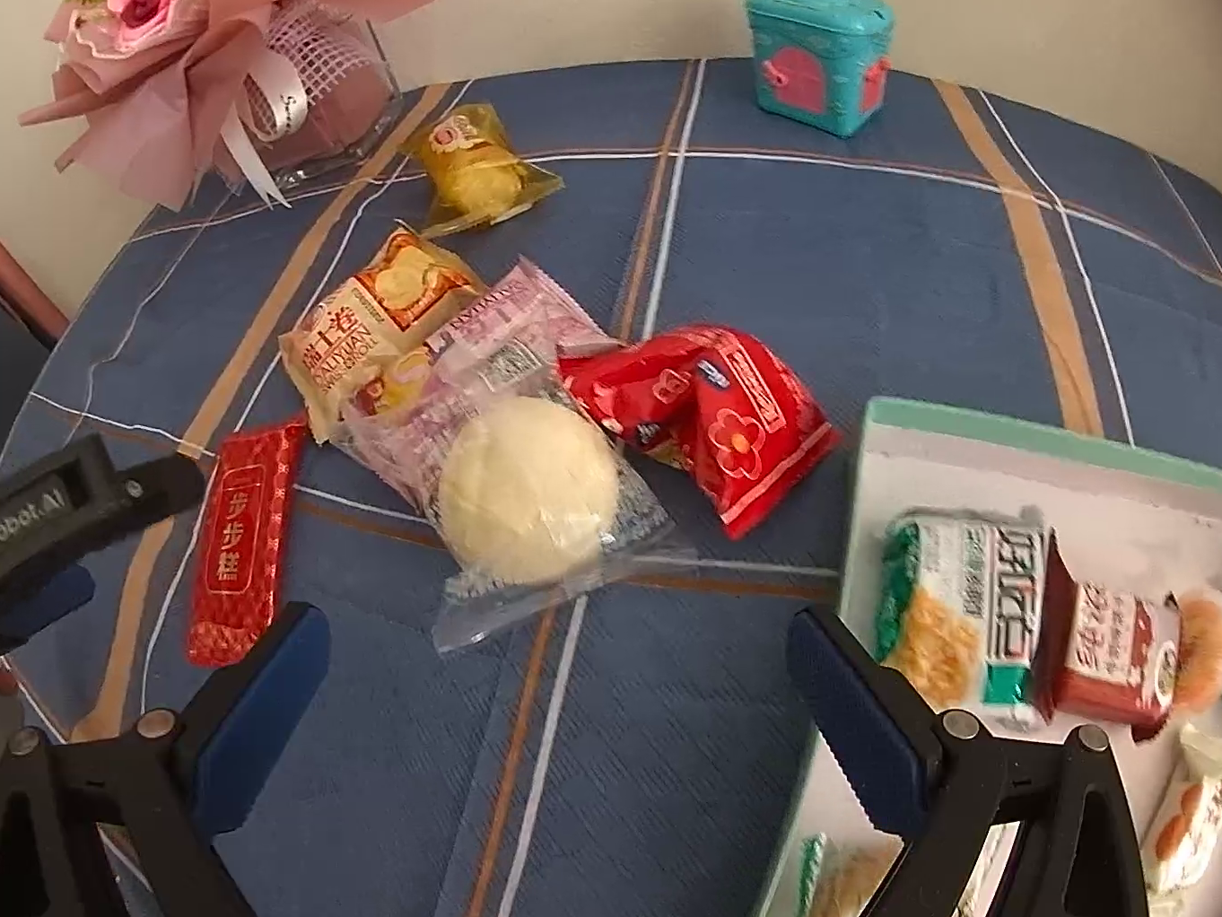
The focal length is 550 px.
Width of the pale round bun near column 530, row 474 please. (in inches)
My estimate is 2.2 inches.
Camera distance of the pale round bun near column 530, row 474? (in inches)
Depth: 6.0 inches.
